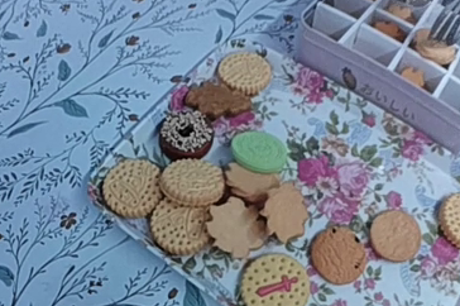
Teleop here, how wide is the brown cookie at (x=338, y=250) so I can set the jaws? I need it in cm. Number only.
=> 4.2
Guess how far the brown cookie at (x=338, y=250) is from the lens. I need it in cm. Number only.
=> 29.5
